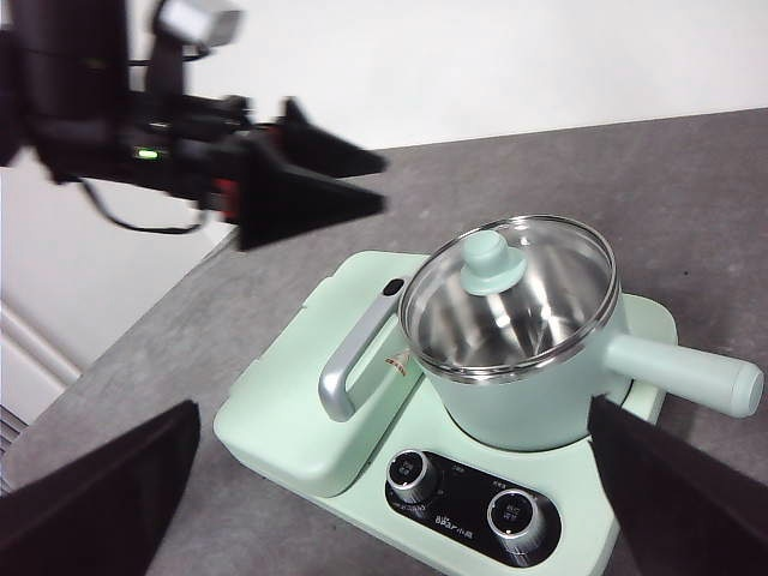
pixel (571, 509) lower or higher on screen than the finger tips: Lower.
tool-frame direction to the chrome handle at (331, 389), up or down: Down.
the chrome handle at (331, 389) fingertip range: 12.2 inches.
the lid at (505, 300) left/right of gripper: Right.
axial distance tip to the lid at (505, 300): 9.4 inches.
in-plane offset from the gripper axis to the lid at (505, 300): Right: 3.0 inches, down: 2.8 inches.
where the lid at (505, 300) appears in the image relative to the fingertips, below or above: Above.
